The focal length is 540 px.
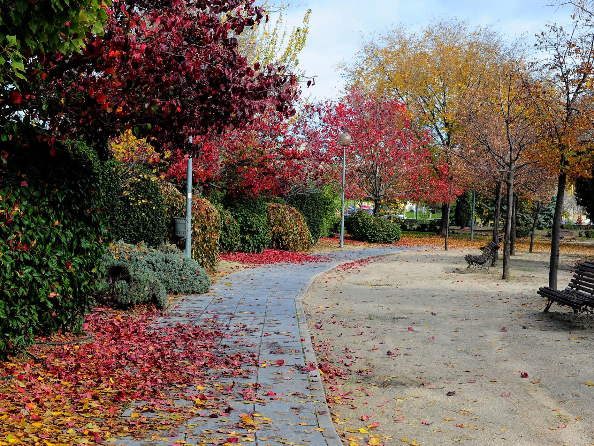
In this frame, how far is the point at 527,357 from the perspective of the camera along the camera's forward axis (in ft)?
22.1

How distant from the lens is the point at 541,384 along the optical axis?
5.65 meters

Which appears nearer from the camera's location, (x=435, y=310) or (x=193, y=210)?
(x=435, y=310)

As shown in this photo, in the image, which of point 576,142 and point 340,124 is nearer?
point 576,142

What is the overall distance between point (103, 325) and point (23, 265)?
2.28m

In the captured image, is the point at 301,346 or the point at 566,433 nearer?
the point at 566,433

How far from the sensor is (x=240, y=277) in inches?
514

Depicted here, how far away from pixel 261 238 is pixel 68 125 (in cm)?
1279

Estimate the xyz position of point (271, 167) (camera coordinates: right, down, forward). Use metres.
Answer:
(-0.82, -1.75, 16.86)

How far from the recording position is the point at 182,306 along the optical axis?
904 centimetres

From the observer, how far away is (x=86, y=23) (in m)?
4.16

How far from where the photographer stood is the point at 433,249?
85.4 ft

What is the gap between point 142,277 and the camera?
8401 mm

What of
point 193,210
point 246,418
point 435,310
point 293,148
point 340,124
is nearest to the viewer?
point 246,418

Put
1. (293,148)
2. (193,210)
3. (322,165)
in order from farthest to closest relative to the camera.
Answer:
(322,165) → (293,148) → (193,210)

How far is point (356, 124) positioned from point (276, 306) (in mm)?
21213

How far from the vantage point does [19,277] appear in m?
4.84

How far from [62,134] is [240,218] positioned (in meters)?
12.4

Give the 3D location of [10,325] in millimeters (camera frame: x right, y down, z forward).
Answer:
(-2560, 918, 4776)

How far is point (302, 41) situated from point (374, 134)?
34.6ft

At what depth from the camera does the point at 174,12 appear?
596 cm

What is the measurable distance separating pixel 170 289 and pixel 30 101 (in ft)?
17.6

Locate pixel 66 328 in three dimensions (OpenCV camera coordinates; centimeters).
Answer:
(-269, 123, 624)
